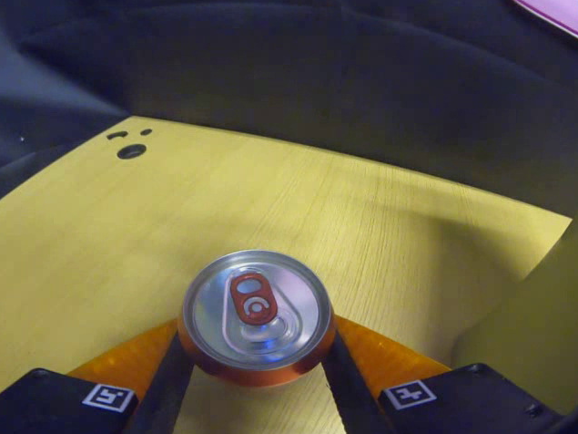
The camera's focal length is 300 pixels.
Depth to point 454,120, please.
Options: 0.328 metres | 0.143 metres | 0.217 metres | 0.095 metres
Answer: 0.328 metres
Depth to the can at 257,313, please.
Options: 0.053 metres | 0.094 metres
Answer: 0.094 metres
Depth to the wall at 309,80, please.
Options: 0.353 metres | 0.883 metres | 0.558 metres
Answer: 0.353 metres
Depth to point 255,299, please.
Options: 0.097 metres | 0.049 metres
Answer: 0.097 metres
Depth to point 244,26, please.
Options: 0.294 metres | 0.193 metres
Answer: 0.294 metres
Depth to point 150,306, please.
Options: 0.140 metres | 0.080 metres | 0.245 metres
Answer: 0.245 metres
